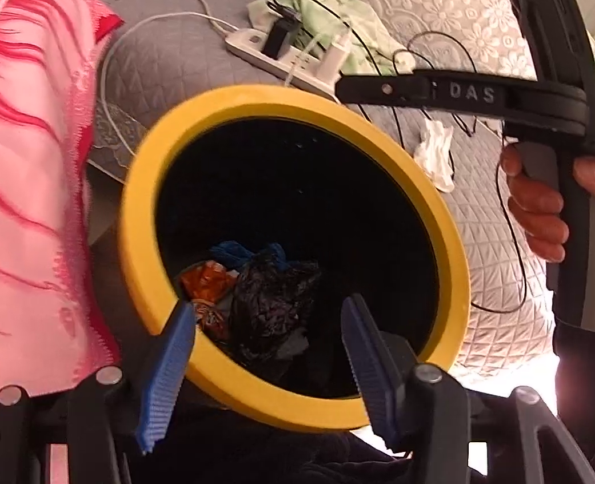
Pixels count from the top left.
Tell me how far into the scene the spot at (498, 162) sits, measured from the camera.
27.7 in
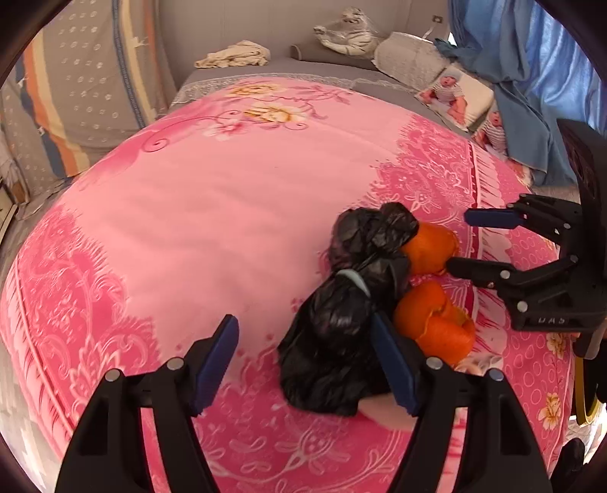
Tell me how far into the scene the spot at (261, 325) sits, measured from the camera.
5.2 in
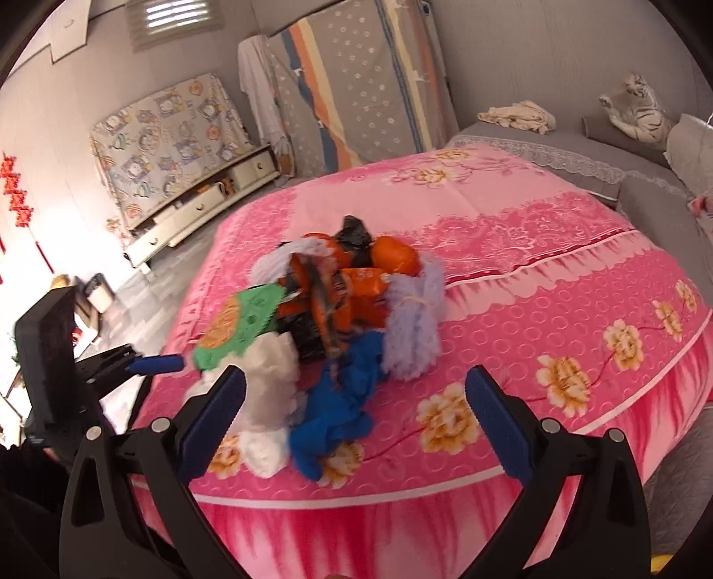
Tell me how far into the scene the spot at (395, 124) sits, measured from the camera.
69.4 in
